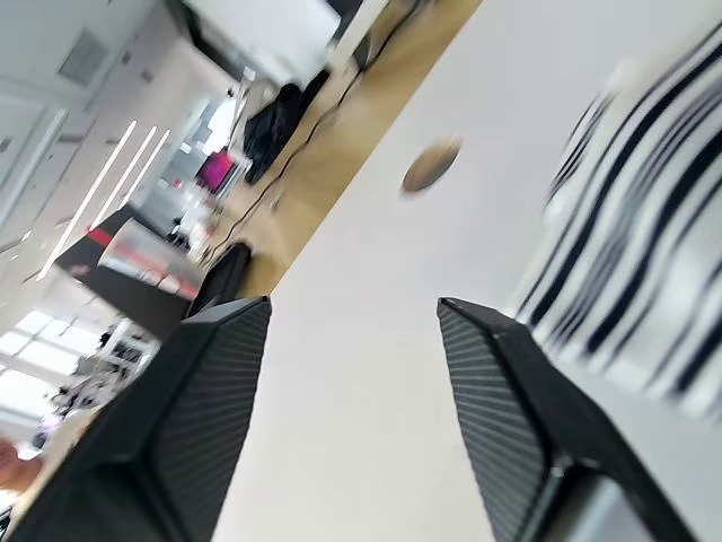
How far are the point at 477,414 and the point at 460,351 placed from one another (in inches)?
0.62

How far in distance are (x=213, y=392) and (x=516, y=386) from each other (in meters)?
0.058

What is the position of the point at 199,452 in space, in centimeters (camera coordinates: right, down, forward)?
(-3.0, 3.0, 6.4)

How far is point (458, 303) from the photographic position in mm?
93

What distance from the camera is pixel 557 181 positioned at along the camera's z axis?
15.6 centimetres

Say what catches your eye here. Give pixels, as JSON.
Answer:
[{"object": "T-shirt", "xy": [644, 247]}]

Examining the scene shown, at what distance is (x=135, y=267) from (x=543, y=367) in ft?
2.126

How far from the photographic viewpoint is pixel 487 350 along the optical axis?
6.9cm

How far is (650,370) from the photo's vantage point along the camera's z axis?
0.338 feet

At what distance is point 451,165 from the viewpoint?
9.49 inches

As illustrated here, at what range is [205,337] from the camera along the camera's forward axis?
0.232ft

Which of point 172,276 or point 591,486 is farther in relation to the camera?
point 172,276

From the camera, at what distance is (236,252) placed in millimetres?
567

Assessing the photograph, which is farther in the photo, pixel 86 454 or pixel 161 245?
pixel 161 245

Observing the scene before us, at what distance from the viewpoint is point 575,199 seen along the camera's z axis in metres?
0.143

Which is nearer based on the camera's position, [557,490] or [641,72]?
[557,490]

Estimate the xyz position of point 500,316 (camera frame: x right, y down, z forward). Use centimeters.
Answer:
(3.2, 0.6, 8.0)
